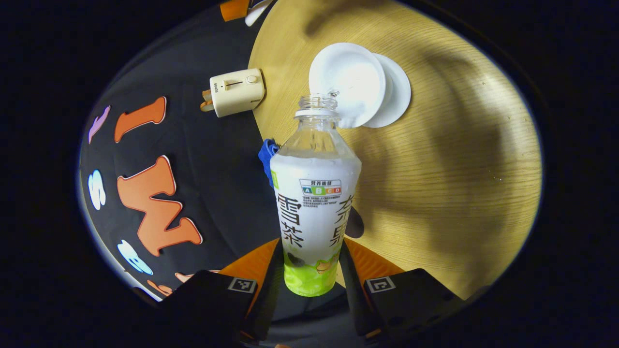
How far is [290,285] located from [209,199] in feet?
1.26

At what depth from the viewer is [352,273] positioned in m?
0.08

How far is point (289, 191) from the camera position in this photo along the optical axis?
0.08 meters

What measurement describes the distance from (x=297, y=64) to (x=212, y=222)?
492 mm

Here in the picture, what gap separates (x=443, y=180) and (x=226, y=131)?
20.52 inches

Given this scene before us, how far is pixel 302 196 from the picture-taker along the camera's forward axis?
8.1cm

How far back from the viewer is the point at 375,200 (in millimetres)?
192

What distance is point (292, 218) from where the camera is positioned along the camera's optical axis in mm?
90

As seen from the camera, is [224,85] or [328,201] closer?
[328,201]

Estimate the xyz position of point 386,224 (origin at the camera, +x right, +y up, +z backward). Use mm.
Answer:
(107, -75, -188)

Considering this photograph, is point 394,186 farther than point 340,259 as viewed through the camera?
Yes

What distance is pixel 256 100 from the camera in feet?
1.08

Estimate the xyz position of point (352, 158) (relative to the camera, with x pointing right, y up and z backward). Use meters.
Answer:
(0.024, 0.011, -0.084)

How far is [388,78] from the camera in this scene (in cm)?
8.7

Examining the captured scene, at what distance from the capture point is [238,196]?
428mm

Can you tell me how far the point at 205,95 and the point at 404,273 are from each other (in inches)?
19.74

